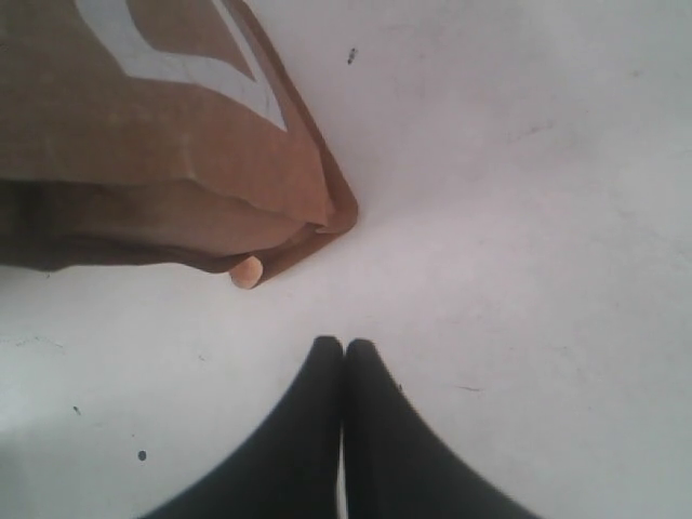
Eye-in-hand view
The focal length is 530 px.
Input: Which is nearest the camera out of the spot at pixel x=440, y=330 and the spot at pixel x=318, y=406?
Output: The spot at pixel x=318, y=406.
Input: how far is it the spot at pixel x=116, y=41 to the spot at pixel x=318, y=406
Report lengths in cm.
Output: 9.9 cm.
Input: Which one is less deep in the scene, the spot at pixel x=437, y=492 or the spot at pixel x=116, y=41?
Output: The spot at pixel x=437, y=492.
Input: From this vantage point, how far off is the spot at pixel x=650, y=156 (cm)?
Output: 18.7 cm.
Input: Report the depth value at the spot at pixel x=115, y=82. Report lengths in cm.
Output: 11.7 cm.
